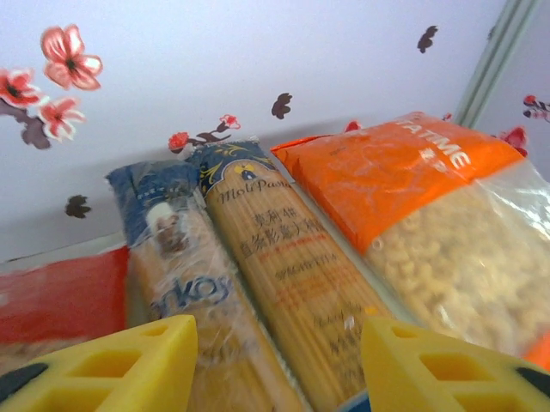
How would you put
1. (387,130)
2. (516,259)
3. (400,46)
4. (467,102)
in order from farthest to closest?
1. (467,102)
2. (400,46)
3. (387,130)
4. (516,259)

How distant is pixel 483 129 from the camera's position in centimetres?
68.8

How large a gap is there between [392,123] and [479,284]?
0.542 feet

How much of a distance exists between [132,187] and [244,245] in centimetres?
10.8

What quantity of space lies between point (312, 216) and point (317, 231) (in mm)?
18

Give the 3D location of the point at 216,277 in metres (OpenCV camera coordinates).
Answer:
(-0.036, 0.045, 0.212)

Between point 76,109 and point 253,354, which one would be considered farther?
point 76,109

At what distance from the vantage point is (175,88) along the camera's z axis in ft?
1.418

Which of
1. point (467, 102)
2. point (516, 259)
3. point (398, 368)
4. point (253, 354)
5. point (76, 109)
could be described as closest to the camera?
point (398, 368)

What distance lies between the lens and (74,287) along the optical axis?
0.193 meters

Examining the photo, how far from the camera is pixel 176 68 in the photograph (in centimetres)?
41.7

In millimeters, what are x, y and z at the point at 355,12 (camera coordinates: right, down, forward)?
(112, -271, 468)

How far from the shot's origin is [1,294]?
0.566 feet

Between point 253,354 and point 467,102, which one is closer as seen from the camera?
point 253,354

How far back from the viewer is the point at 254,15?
1.364 feet

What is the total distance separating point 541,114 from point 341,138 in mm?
501

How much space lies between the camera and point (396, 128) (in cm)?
30.9

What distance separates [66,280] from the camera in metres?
0.195

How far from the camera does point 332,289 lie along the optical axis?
210mm

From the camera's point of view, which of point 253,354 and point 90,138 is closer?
point 253,354

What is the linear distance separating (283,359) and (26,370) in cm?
15.2

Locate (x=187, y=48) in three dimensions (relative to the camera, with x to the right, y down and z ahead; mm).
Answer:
(-106, -191, 408)

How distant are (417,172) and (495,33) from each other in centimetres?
51.4
